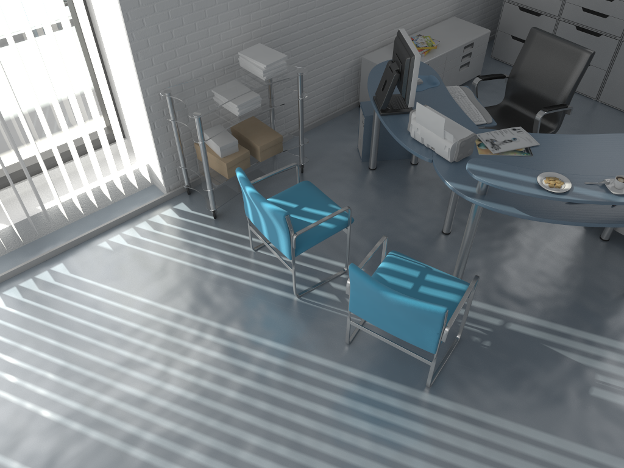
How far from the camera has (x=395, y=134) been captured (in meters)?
3.19

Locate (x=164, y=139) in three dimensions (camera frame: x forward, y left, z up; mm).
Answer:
(3668, 1003, 643)

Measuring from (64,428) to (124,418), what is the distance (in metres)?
0.29

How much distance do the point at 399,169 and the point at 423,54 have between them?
1.06 m

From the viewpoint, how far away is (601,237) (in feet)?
11.9

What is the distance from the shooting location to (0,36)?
321 cm

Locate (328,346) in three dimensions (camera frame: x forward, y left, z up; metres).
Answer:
(3.03, -0.09, -0.63)

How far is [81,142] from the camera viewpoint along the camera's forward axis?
387cm

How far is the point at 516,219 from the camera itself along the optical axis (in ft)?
12.4

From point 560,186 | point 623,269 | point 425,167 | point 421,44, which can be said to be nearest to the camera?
point 560,186

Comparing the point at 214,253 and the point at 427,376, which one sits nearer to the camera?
the point at 427,376

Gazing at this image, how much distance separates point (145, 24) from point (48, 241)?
5.19 ft

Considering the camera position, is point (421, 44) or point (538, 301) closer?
point (538, 301)

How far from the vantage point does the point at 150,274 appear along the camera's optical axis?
342 cm

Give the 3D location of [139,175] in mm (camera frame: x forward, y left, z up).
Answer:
(3939, 1255, 429)

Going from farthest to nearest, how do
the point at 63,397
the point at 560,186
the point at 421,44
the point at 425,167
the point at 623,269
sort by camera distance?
1. the point at 421,44
2. the point at 425,167
3. the point at 623,269
4. the point at 63,397
5. the point at 560,186

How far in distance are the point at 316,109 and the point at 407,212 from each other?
1322 mm

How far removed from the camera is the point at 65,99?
12.1 ft

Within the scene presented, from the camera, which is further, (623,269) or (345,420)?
(623,269)

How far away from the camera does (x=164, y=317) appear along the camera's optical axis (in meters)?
3.18

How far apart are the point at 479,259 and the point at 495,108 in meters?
1.25

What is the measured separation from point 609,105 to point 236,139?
3.44 metres

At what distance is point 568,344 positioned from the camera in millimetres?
3032
